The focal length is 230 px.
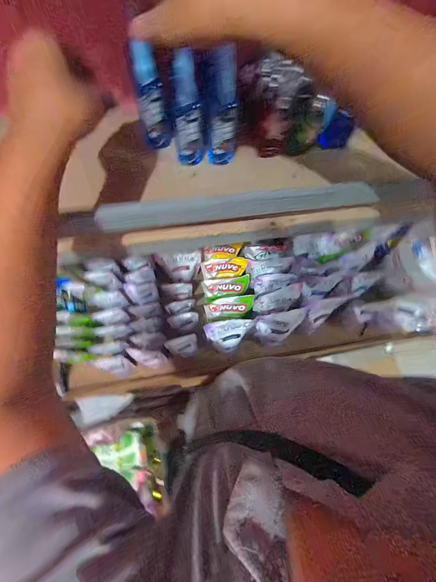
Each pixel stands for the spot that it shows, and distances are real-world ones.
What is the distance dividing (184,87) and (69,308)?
0.62 meters

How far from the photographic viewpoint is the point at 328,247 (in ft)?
2.37

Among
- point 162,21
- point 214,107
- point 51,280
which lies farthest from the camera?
point 214,107

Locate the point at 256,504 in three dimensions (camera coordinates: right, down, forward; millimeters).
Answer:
(28, 155, 169)

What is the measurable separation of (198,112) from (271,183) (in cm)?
17.6

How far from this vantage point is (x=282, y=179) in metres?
0.44

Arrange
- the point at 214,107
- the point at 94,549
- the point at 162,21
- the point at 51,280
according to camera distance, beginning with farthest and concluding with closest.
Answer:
the point at 214,107 > the point at 162,21 > the point at 51,280 > the point at 94,549

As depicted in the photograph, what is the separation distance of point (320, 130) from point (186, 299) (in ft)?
1.66

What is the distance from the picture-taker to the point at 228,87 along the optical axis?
347 millimetres

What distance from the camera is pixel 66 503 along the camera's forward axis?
6.26 inches

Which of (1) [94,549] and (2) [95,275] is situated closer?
(1) [94,549]

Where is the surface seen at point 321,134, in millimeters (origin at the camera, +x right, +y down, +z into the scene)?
(165, -250, 371)

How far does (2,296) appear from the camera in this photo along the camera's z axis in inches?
7.64

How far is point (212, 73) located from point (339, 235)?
1.783 feet

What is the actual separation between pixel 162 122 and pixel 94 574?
1.661 ft

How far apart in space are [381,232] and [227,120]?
0.63 m

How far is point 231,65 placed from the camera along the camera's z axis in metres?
0.33

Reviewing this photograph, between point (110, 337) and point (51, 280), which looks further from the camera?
point (110, 337)

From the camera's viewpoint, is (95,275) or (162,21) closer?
(162,21)

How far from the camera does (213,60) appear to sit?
32.6 cm

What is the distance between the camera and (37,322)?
0.21 meters

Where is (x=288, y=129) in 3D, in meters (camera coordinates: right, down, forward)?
(0.118, -0.269, 0.387)

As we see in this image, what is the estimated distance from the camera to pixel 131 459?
0.77m
